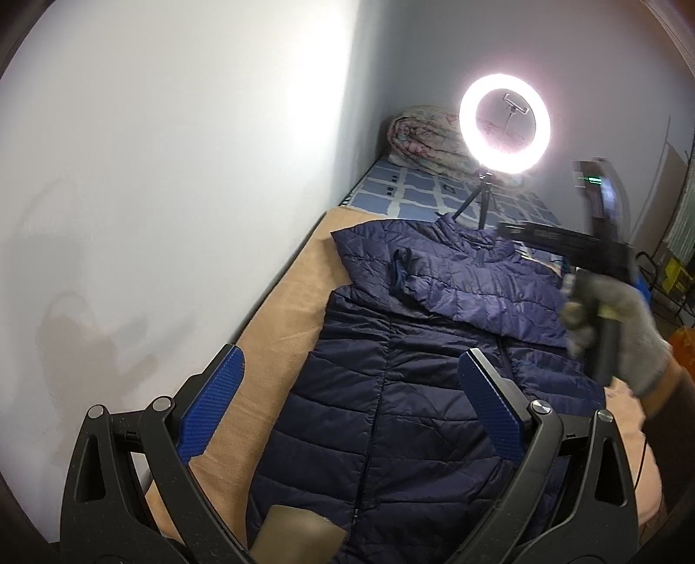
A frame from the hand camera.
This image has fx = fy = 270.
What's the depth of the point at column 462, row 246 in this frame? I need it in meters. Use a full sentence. In camera coordinates, the point at column 462, row 246 has a depth of 0.619 m.
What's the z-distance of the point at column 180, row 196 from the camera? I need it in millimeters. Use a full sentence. The point at column 180, row 196 has a depth from the camera of 207 mm.
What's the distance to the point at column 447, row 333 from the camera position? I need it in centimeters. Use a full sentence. From where the picture was taken, the point at column 447, row 333 is about 40.2 cm away.
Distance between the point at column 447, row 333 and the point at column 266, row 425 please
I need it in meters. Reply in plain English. Straight-line distance, the point at column 447, row 333 to the point at column 266, row 425: 0.300 m.
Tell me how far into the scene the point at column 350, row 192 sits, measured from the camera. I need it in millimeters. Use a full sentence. The depth of the point at column 350, row 192 is 895 mm.
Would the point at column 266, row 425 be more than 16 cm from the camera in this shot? yes
